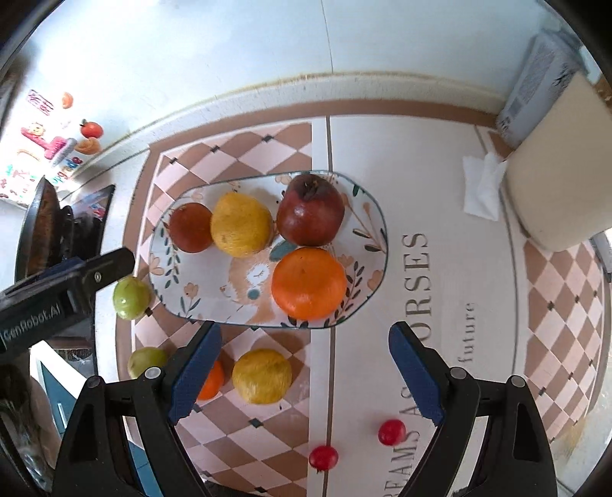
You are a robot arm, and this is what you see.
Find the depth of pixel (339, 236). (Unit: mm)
238 millimetres
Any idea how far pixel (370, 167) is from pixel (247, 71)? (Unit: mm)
213 millimetres
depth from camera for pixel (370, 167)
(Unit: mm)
256 millimetres
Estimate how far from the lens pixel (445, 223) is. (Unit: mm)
227 millimetres
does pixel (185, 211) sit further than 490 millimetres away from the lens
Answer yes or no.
no
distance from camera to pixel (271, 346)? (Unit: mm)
237 millimetres
